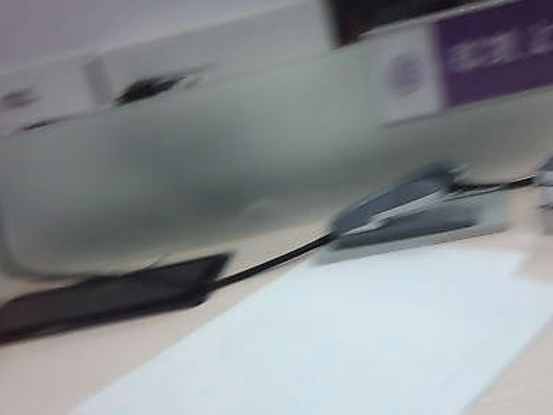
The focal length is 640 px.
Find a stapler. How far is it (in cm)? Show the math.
Position in the image: (429, 206)
Edges: (333, 221), (497, 191)
Apparent span = √((497 − 333)² + (221 − 191)²) = 167 px
Real span ≈ 16.4 cm
Depth = focal length × real span ÷ apparent span = 640 × 16.4 ÷ 167 = 62.9 cm
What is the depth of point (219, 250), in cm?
70.2
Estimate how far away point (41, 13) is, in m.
0.812
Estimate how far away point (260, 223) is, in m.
0.711
